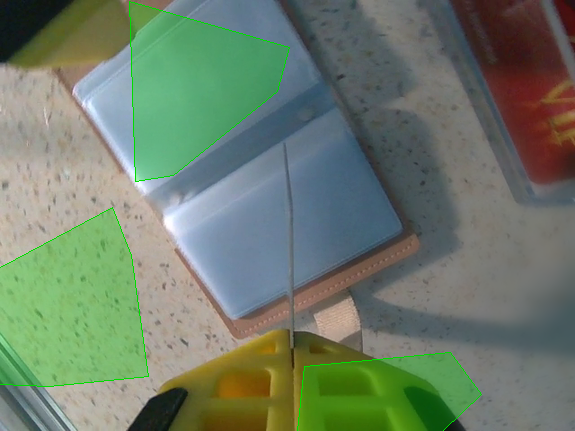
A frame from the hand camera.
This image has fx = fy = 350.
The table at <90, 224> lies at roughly 181 mm from the camera.
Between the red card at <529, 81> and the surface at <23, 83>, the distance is 220 mm.
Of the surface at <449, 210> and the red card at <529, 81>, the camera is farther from the surface at <449, 210>.
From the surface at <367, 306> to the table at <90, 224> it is 149 mm.
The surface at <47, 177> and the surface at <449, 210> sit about 199 mm from each other.
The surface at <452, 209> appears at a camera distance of 161 mm.
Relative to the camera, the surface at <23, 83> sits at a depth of 167 mm.
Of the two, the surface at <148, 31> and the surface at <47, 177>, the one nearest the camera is the surface at <148, 31>.
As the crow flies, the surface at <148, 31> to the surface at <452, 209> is 155 mm.
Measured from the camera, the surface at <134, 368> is 200 mm away.
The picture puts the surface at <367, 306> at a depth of 176 mm.
